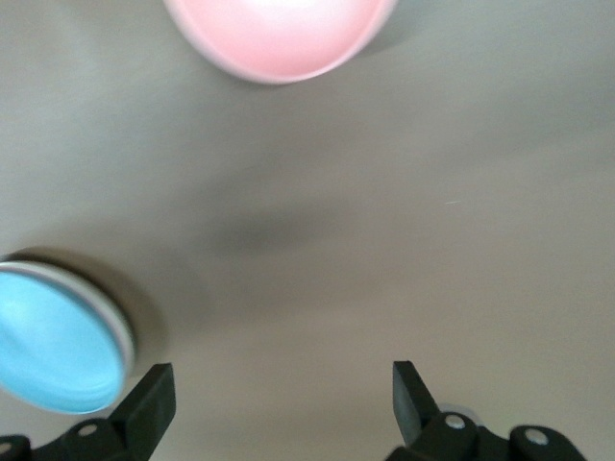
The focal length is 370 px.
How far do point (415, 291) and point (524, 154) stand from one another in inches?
6.02

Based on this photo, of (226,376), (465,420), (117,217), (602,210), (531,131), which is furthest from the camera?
(226,376)

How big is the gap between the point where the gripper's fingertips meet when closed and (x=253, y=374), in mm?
306

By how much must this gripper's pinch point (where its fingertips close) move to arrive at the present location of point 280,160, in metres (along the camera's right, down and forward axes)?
(-0.014, -0.120, 0.150)

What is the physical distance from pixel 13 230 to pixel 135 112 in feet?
0.657

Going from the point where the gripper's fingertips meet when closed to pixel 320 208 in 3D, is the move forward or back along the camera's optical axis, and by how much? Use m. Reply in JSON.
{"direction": "forward", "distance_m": 0.166}

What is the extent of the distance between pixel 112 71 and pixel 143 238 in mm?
154

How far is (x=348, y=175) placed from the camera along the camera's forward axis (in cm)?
31.2

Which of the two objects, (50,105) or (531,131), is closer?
(531,131)

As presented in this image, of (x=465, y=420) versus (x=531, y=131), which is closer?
(x=465, y=420)

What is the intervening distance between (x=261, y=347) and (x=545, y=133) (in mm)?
341

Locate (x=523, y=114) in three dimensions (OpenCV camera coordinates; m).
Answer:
(0.158, -0.087, 0.273)

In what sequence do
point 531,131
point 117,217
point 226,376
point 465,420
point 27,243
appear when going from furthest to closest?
point 226,376, point 27,243, point 117,217, point 531,131, point 465,420

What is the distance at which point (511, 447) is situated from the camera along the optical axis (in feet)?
0.320

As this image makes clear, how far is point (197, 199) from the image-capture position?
0.340 metres

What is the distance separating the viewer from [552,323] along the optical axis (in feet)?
1.171

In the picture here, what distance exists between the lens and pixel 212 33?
9.25 inches

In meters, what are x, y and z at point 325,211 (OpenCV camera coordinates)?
(0.014, -0.018, 0.331)

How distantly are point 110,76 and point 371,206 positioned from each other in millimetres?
238

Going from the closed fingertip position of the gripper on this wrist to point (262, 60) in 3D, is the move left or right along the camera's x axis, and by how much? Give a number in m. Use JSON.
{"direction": "left", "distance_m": 0.021}

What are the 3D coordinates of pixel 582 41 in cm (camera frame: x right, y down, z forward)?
(18.3, -12.8, 24.7)

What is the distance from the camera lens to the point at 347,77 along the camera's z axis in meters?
0.276

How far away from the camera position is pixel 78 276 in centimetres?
39.9

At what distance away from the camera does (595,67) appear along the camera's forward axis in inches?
9.98

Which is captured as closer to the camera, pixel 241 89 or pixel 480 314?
pixel 241 89

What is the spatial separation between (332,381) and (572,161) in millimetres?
325

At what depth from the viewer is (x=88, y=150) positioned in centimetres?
33.0
